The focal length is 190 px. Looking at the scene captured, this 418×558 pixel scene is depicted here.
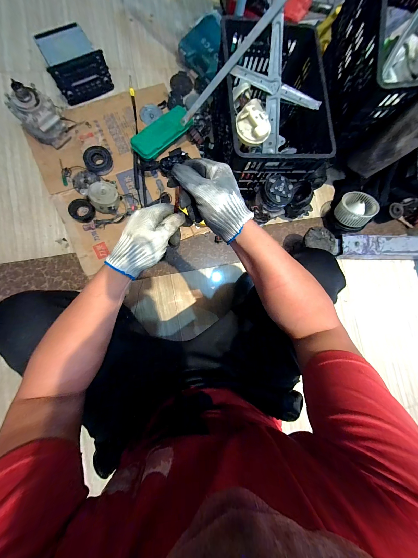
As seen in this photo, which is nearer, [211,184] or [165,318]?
[211,184]

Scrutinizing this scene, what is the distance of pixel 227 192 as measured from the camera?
261 millimetres

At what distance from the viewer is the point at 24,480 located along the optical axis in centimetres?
17.6

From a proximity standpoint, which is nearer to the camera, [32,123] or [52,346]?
[52,346]

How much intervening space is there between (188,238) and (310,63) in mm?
771

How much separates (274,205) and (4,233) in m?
1.043

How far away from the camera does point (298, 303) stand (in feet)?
0.968

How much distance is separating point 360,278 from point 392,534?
1020 millimetres

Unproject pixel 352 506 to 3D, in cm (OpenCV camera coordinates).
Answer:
(11.3, 17.9, 15.1)

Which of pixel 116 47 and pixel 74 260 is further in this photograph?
pixel 116 47

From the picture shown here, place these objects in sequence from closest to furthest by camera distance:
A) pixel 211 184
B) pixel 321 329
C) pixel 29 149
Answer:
pixel 211 184, pixel 321 329, pixel 29 149

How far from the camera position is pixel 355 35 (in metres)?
0.624

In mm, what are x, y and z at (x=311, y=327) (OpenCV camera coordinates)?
(158, 75, 294)

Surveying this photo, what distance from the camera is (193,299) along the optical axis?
81.2 centimetres

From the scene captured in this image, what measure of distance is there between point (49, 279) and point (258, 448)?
87.8cm

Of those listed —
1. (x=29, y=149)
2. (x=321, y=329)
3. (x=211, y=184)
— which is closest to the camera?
(x=211, y=184)

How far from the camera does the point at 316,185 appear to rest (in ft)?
2.719

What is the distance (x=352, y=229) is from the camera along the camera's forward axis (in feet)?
2.767

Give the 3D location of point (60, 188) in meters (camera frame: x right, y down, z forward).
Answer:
(-0.597, -0.362, 0.771)

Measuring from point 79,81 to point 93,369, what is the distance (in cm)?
111.3

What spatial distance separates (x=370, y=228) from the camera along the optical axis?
942 mm

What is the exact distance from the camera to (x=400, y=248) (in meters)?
0.812

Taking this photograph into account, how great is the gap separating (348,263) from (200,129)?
2.973ft
